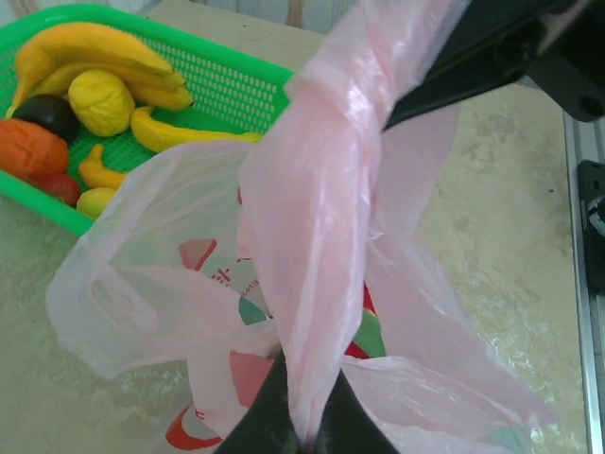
(1) Quick one: is the yellow fruit at (101, 101) under 0.03 m wide? Reply YES or NO.
Solution: NO
(2) Estimate the camera's range to the green basket. I need it in m. Reply in plain English.
Solution: From the viewpoint of this photo, the green basket is 0.433 m away.
